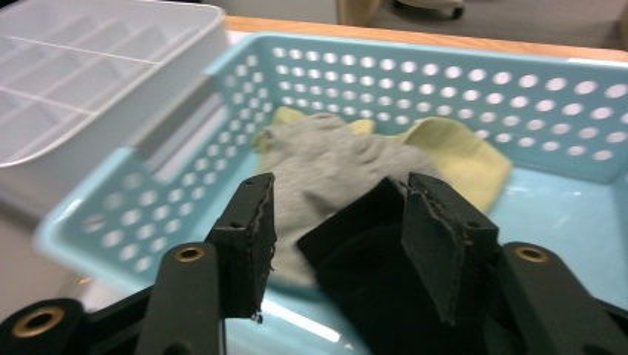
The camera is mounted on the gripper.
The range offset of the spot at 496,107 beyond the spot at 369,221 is four centimetres.
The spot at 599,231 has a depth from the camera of twenty centimetres.
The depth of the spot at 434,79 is twenty-two centimetres.
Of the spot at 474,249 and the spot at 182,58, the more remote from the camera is the spot at 182,58.
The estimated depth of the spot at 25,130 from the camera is twenty-nine centimetres.
